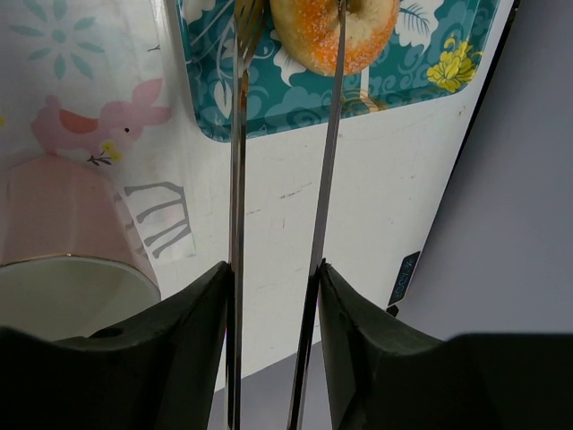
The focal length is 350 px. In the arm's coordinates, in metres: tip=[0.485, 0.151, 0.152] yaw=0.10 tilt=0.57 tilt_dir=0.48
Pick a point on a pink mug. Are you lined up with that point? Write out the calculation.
Pink mug: at (70, 212)
Spot straight below the gripper: (179, 137)
Error right in the image ≈ -0.069 m
Error up in the image ≈ 0.013 m, ignoring height (the point only appears below the landing spot because of the viewpoint)
Image right, in the arm's axes = (cos(yaw), sin(yaw)) = (cos(0.10), sin(0.10)) = (0.995, 0.100)
Image up, in the arm's axes = (-sin(yaw), cos(yaw)) = (-0.100, 0.995)
Move = error right · image right + error up · image up = -0.069 · (0.995, 0.100) + 0.013 · (-0.100, 0.995) = (-0.070, 0.006) m
New position = tip + move = (0.485, 0.151) + (-0.070, 0.006) = (0.415, 0.157) m
Length of the move = √((-0.070)² + 0.006²) = 0.070 m
Lined up (within 0.02 m)? 0.070 ≥ 0.02, so no
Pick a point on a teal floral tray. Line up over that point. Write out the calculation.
Teal floral tray: at (428, 62)
Spot straight below the gripper: (179, 137)
Error right in the image ≈ 0.221 m
Error up in the image ≈ 0.024 m
Image right, in the arm's axes = (cos(yaw), sin(yaw)) = (cos(0.10), sin(0.10)) = (0.995, 0.100)
Image up, in the arm's axes = (-sin(yaw), cos(yaw)) = (-0.100, 0.995)
Move = error right · image right + error up · image up = 0.221 · (0.995, 0.100) + 0.024 · (-0.100, 0.995) = (0.217, 0.046) m
New position = tip + move = (0.485, 0.151) + (0.217, 0.046) = (0.702, 0.197) m
Length of the move = √(0.217² + 0.046²) = 0.222 m
Lined up to begin with (within 0.02 m)? 0.222 ≥ 0.02, so no
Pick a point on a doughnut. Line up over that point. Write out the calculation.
Doughnut: at (307, 24)
Spot straight below the gripper: (179, 137)
Error right in the image ≈ 0.075 m
Error up in the image ≈ 0.069 m
Image right, in the arm's axes = (cos(yaw), sin(yaw)) = (cos(0.10), sin(0.10)) = (0.995, 0.100)
Image up, in the arm's axes = (-sin(yaw), cos(yaw)) = (-0.100, 0.995)
Move = error right · image right + error up · image up = 0.075 · (0.995, 0.100) + 0.069 · (-0.100, 0.995) = (0.068, 0.076) m
New position = tip + move = (0.485, 0.151) + (0.068, 0.076) = (0.553, 0.227) m
Length of the move = √(0.068² + 0.076²) = 0.102 m
Lined up to begin with (within 0.02 m)? 0.102 ≥ 0.02, so no
